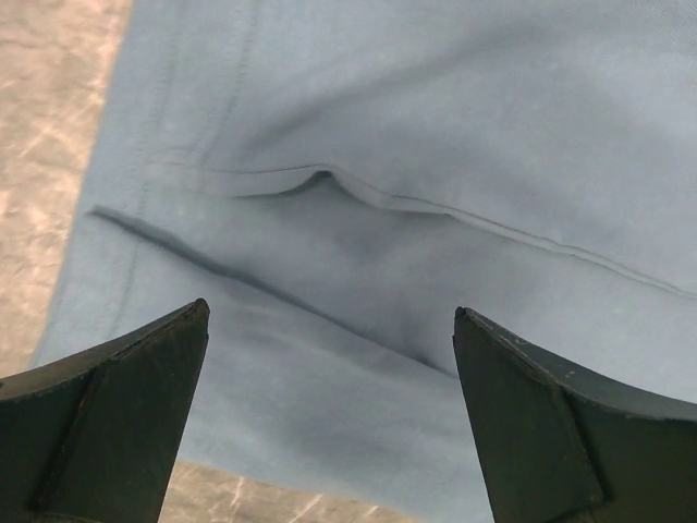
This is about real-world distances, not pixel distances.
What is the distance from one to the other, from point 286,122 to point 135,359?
107 mm

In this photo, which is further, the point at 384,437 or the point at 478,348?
the point at 384,437

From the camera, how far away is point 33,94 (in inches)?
6.08

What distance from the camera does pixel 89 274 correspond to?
0.177 meters

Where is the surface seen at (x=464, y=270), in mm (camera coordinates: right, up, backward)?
(54, -3, -196)

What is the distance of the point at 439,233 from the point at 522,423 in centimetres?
10.9

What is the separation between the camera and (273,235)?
181 millimetres

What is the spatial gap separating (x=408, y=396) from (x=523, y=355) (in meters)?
0.124

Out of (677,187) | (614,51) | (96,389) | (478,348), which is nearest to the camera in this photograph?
(96,389)

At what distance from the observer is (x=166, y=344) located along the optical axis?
0.115m

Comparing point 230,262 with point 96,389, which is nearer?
point 96,389

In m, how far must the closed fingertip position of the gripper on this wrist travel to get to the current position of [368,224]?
0.052

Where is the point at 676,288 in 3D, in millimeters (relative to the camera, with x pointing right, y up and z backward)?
(167, -12, -213)

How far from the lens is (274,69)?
6.35 inches

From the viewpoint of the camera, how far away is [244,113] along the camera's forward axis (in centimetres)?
16.5

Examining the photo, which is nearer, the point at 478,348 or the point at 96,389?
the point at 96,389

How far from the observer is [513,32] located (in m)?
0.167

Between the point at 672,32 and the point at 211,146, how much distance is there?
0.194 m

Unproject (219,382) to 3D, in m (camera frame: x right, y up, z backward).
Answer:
(-0.060, -0.056, -0.199)

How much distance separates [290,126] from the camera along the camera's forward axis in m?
0.168

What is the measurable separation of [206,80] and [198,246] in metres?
0.066

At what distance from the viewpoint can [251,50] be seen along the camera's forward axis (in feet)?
0.520

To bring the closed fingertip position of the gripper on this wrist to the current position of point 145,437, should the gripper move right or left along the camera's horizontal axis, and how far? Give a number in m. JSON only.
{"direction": "left", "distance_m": 0.044}

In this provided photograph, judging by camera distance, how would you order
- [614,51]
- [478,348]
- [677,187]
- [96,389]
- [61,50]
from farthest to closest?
1. [677,187]
2. [614,51]
3. [61,50]
4. [478,348]
5. [96,389]

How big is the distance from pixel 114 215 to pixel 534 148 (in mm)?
177

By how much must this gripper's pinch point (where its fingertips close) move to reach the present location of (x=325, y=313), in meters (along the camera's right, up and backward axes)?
(-0.004, -0.005, -0.045)

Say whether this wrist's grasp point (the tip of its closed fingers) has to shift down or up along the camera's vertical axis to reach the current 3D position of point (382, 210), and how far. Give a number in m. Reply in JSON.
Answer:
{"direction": "up", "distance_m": 0.041}
